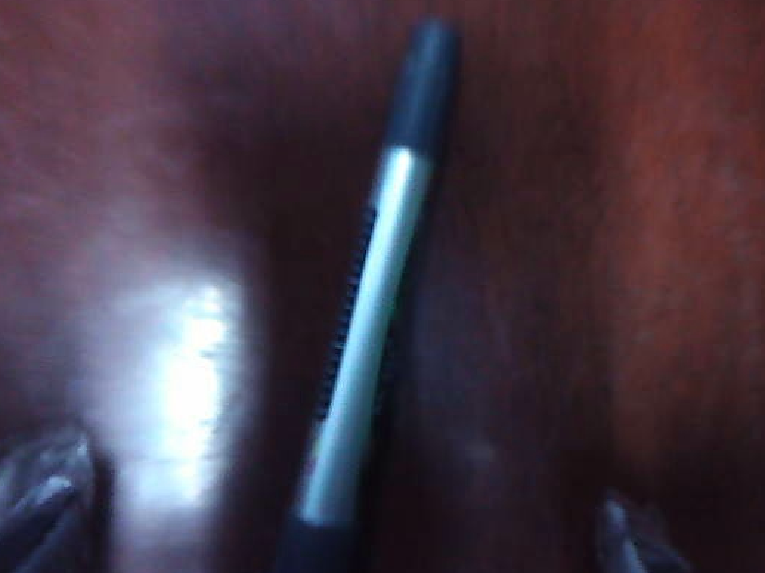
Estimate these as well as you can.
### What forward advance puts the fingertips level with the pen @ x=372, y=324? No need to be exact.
2 cm.

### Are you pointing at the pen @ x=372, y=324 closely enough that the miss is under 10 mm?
No.

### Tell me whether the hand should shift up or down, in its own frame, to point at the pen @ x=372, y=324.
Up.

